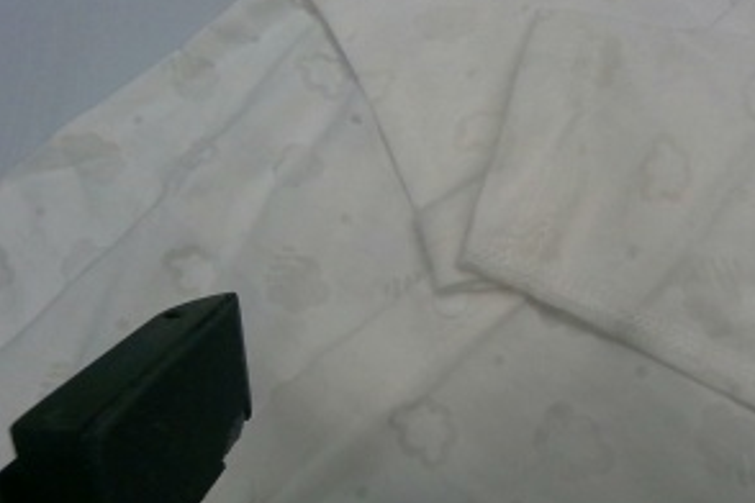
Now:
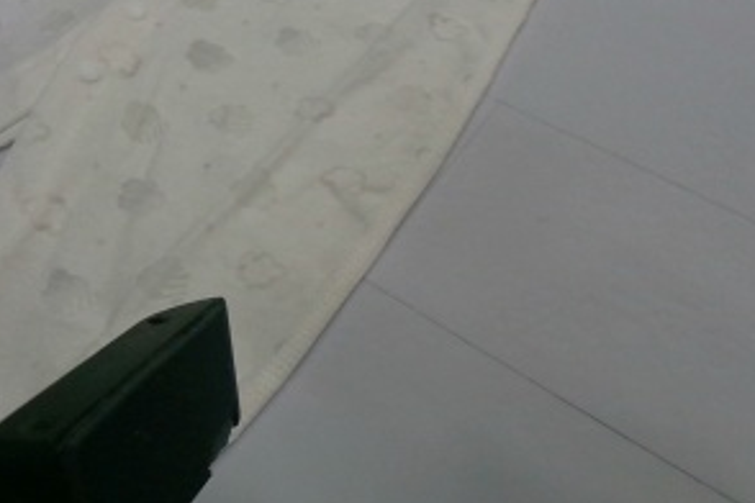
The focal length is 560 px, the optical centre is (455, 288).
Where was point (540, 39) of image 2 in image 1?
out of view
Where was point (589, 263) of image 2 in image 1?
out of view
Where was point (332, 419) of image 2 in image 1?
out of view
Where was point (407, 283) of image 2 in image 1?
out of view
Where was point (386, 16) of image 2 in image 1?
out of view
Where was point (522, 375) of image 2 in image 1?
out of view
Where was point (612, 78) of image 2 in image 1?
out of view
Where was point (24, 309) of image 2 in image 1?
out of view
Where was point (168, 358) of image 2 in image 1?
on the gripper
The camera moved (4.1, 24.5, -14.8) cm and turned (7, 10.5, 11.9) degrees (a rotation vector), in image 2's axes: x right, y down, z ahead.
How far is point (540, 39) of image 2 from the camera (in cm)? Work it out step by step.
Match in image 1: out of view, so can't triangulate
Depth ≈ 23.4 cm
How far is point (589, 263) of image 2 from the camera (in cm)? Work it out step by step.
Match in image 1: out of view, so can't triangulate
Depth ≈ 19.1 cm
